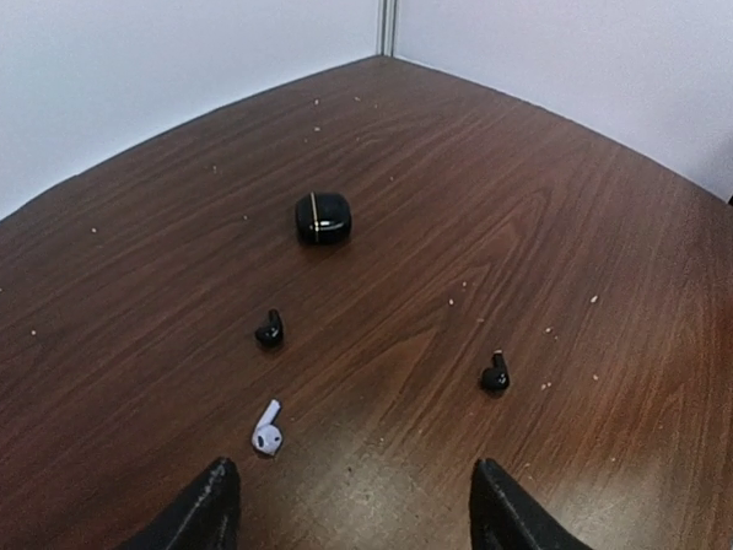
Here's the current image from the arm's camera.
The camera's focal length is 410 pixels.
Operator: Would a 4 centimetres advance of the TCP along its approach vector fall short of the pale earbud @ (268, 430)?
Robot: yes
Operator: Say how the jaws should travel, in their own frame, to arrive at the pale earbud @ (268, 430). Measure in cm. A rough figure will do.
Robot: left 5 centimetres, down 8 centimetres and forward 9 centimetres
